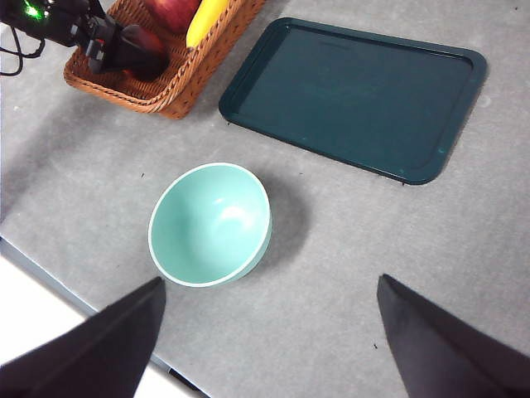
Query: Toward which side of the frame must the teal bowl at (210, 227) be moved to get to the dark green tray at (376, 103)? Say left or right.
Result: right
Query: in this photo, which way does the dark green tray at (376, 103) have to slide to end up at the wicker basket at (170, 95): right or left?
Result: left
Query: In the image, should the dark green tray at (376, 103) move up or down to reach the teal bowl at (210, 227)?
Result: down
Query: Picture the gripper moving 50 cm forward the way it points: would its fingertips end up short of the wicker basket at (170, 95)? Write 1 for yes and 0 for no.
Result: 0
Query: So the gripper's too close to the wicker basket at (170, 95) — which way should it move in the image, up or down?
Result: down
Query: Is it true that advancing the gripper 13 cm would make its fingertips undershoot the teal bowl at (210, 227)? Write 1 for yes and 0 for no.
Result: 1
